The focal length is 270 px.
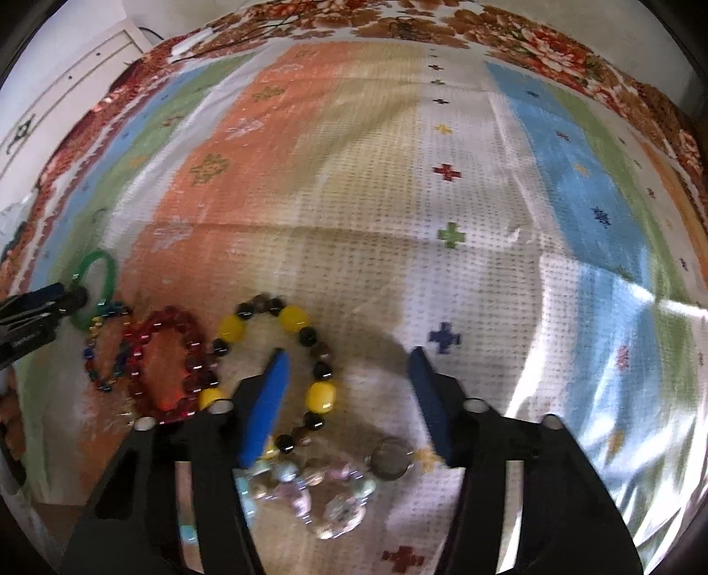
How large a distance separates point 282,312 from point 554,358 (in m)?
0.149

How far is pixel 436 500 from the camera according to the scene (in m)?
0.095

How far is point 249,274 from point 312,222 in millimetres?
48

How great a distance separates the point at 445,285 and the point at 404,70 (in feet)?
0.974

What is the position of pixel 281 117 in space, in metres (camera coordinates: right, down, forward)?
(-0.069, -0.167, 0.219)

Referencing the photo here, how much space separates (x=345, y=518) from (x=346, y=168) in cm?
20.8

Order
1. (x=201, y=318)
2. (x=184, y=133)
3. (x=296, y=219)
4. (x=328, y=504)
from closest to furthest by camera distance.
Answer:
(x=328, y=504), (x=201, y=318), (x=296, y=219), (x=184, y=133)

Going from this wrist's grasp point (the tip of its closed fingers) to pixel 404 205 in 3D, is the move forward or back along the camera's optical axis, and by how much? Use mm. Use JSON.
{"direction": "forward", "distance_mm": 30}

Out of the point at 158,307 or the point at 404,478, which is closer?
the point at 404,478

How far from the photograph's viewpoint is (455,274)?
0.452ft

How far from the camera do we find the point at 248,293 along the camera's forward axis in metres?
0.146

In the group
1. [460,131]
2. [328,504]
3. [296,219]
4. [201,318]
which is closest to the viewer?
[328,504]

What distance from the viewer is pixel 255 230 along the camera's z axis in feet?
0.532

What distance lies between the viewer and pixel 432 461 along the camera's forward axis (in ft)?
0.340

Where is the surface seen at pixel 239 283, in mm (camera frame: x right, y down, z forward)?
(-66, -4, 149)

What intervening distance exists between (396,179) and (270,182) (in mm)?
89

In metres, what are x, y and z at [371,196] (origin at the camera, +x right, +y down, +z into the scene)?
(0.012, -0.059, 0.164)

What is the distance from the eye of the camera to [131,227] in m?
0.179

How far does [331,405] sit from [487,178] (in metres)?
0.177

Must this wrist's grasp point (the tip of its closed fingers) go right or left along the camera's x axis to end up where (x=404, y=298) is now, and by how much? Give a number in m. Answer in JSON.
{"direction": "right", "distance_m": 0.025}

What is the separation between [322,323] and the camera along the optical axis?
136 millimetres

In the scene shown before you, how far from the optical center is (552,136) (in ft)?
0.640

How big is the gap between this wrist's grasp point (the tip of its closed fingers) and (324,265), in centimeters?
5.6

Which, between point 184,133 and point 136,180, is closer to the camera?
point 136,180

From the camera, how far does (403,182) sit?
0.549ft

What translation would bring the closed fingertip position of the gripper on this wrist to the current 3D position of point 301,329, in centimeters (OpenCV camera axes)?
(-2.7, -1.7, 0.3)

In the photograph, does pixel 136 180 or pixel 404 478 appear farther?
pixel 136 180
